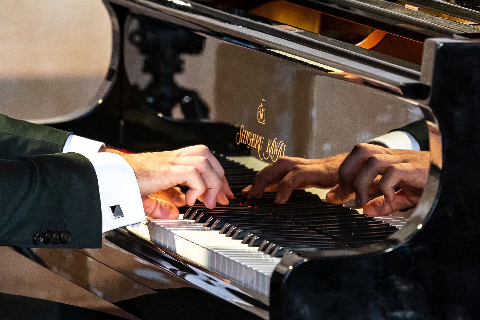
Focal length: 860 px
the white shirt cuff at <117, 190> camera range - 113.0 centimetres
